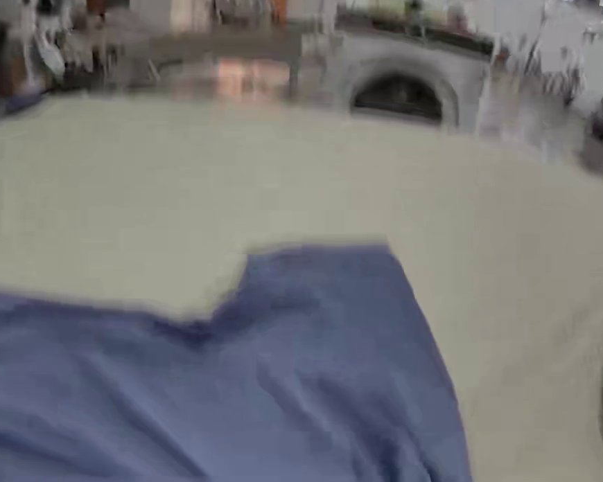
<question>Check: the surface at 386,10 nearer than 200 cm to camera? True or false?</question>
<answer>true</answer>
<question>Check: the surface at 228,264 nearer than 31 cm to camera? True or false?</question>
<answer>false</answer>
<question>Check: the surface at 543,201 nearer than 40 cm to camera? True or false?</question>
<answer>false</answer>
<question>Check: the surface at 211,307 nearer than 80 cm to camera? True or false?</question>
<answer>true</answer>
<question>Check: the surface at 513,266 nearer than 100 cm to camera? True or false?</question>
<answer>true</answer>
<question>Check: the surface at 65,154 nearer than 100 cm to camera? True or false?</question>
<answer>true</answer>
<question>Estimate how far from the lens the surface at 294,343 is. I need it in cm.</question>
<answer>around 30.5 cm</answer>
